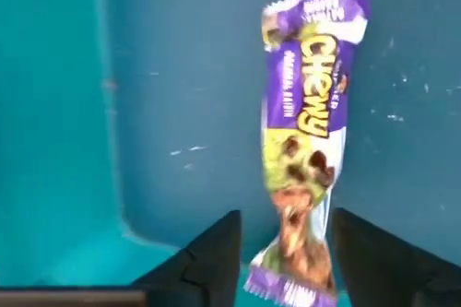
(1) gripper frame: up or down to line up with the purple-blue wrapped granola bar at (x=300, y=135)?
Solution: up
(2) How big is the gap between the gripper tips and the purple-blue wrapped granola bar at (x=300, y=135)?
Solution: 3.0cm
